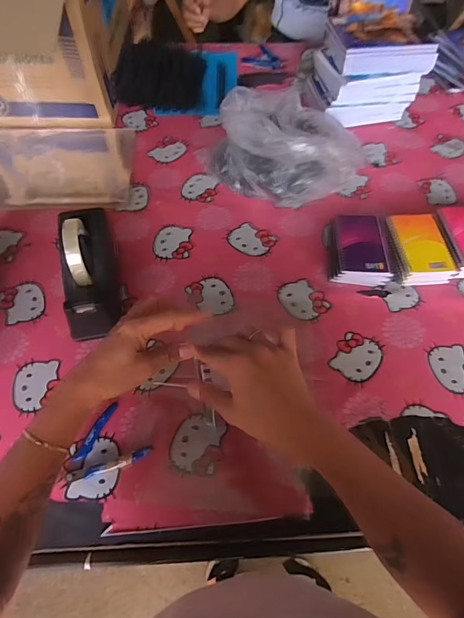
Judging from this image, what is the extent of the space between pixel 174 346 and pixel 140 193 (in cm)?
49.4

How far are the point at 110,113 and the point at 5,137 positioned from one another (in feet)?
0.893

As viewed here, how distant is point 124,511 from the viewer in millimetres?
509

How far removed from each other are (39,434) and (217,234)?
50.0cm

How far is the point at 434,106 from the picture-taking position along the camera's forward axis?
100.1cm

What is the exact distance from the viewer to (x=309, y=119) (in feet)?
2.723

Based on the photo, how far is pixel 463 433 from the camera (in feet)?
1.870

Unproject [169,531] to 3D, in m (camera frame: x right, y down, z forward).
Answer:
(-0.079, 0.282, 0.502)

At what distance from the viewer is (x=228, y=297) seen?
0.684 meters

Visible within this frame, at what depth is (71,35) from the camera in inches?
29.43

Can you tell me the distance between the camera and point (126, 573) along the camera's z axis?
1.220 m

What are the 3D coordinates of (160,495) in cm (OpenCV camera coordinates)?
(-9.4, 24.5, 52.0)

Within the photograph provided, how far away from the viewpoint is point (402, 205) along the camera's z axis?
2.592ft

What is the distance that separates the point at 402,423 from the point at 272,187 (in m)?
0.474

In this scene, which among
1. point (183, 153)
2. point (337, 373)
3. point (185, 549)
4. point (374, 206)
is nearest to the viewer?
point (185, 549)

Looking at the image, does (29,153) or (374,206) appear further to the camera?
(29,153)

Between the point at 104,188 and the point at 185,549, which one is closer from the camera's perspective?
the point at 185,549

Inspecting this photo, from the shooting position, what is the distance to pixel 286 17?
1258 millimetres

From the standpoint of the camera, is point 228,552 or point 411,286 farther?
point 411,286

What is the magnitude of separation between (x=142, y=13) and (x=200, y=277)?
2.124 meters

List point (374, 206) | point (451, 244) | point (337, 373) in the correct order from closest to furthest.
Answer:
point (337, 373), point (451, 244), point (374, 206)

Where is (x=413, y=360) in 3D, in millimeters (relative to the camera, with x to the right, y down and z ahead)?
(287, 82, 628)

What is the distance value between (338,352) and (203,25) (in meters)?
0.803
